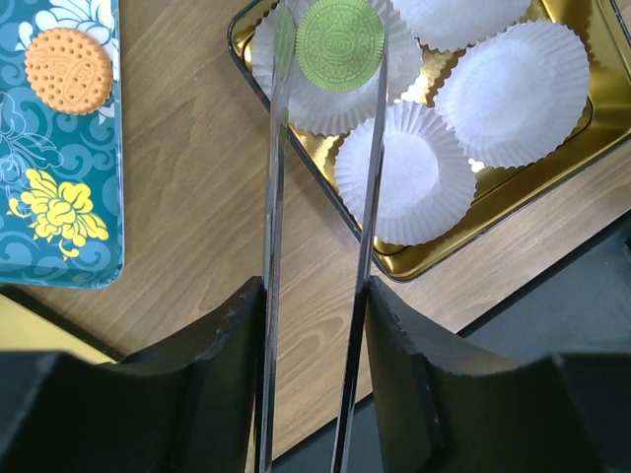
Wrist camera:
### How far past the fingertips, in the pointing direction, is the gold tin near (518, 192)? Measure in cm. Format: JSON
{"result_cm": 9.0}

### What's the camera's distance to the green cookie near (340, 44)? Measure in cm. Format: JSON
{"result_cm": 18.3}

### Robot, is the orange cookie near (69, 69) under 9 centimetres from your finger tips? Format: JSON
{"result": false}

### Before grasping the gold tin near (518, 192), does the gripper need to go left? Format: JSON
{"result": false}

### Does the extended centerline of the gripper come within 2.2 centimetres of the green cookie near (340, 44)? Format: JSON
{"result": false}

